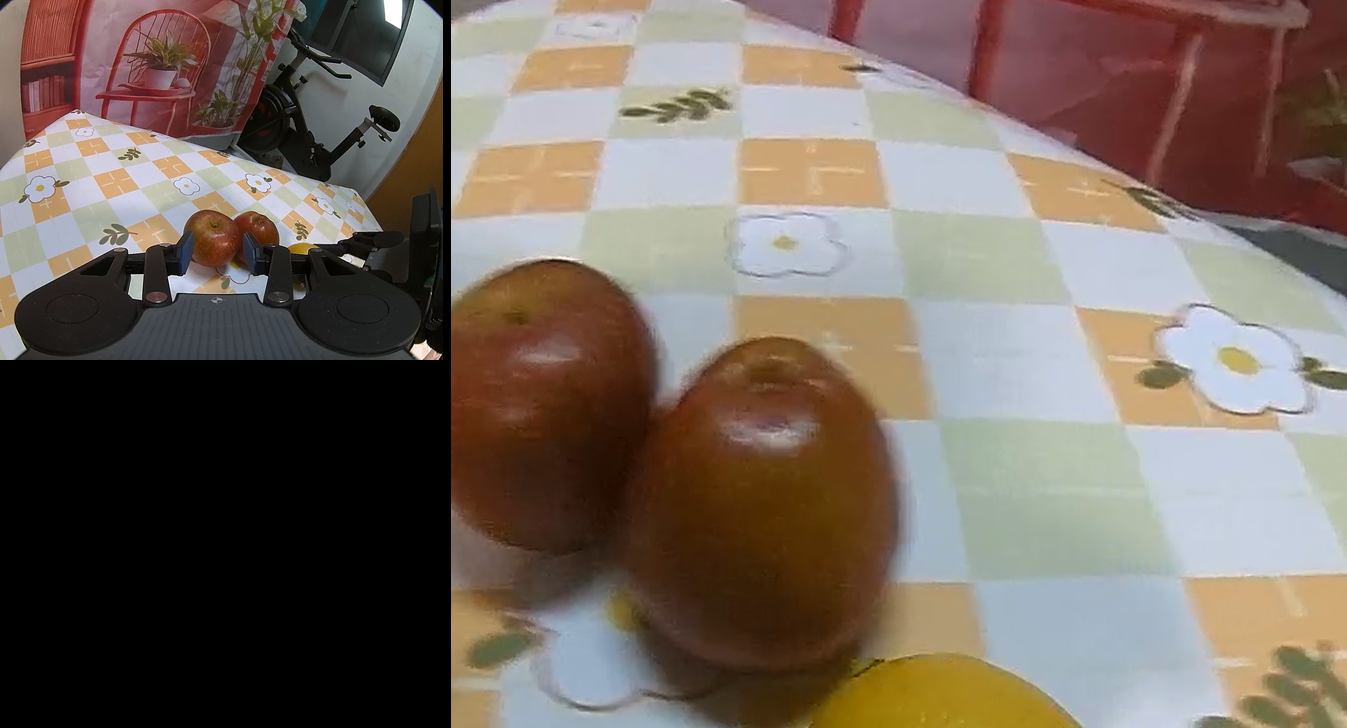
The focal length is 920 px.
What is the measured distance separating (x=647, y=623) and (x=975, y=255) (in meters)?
0.175

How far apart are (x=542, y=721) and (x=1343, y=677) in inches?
7.51

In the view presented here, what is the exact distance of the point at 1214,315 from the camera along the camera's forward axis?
312mm

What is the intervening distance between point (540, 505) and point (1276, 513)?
0.628ft

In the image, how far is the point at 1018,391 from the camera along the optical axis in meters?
0.269

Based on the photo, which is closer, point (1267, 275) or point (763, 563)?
point (763, 563)

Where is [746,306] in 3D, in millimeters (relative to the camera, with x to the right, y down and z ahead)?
(-47, -19, 286)

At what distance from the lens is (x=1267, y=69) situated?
82.5 centimetres

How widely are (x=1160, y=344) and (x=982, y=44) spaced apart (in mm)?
590

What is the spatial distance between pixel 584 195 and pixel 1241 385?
241 millimetres

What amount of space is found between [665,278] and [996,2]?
0.594 m

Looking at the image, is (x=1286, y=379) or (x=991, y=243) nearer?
(x=1286, y=379)

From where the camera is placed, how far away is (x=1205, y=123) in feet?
2.840

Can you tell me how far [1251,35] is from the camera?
0.804m

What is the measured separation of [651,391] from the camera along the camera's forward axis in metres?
0.197

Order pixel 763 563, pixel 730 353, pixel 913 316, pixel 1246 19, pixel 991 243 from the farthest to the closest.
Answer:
1. pixel 1246 19
2. pixel 991 243
3. pixel 913 316
4. pixel 730 353
5. pixel 763 563

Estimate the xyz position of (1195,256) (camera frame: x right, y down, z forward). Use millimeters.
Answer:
(112, -44, 342)

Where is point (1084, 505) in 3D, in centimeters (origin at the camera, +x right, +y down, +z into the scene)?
(4.9, 3.6, 23.8)

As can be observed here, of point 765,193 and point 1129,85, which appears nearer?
point 765,193

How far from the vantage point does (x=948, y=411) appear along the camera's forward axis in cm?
25.9

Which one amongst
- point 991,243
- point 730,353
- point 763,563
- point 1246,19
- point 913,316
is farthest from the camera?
point 1246,19

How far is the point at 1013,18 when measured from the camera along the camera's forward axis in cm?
79.3

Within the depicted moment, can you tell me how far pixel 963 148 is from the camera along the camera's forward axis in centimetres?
38.3
